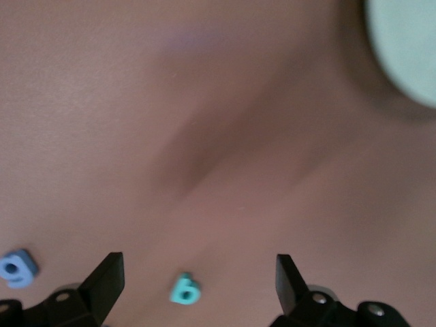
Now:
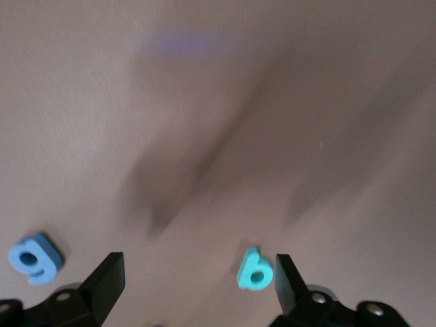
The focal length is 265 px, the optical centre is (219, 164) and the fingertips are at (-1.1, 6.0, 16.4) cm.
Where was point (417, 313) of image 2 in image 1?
out of view
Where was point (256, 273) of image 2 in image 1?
[186, 292]
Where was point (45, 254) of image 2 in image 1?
[25, 265]
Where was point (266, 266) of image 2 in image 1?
[195, 287]
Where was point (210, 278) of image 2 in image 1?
[149, 292]
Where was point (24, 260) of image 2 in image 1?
[7, 269]
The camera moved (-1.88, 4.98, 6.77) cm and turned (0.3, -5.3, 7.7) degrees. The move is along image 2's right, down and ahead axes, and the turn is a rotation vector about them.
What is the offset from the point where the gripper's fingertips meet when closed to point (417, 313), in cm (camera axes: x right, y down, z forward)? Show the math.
In image 1: out of view, so can't triangulate
Depth by eye ≈ 23.5 cm
Right of the camera ≈ 17.8 cm
Down from the camera ≈ 13.4 cm
From the fingertips = (right, down, depth) - fingertips = (17.8, 13.4, 23.5) - (-1.1, 6.0, 16.4) = (18.9, 7.4, 7.1) cm
Between the fingers? no
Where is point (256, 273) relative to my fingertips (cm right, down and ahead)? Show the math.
In image 1: (186, 292)
Lens distortion: small
Without the rotation = (186, 292) rotated by (-0.3, 5.3, -7.7) degrees = (228, 295)
Shift in x = 228 - 256 = -28 px
Pixels from centre = 228 - 219 = 9 px
Depth = (focal length · move right - pixels from centre · move ahead) / shift = (265 · (-1.88) - 9 · 6.77) / (-28) = (-498.2 - 60.93) / (-28) = -559.13 / (-28) = 20.0 cm
Right of the camera = (x - centre x) · depth / focal length = (256 - 219) · 20.0 / 265 = 2.8 cm
Down from the camera = (y - centre y) · depth / focal length = (273 - 164) · 20.0 / 265 = 8.2 cm
From the fingertips = (right, down, depth) - fingertips = (2.8, 8.2, 20.0) - (-1.1, 6.0, 16.4) = (3.9, 2.2, 3.6) cm
Between the fingers? no
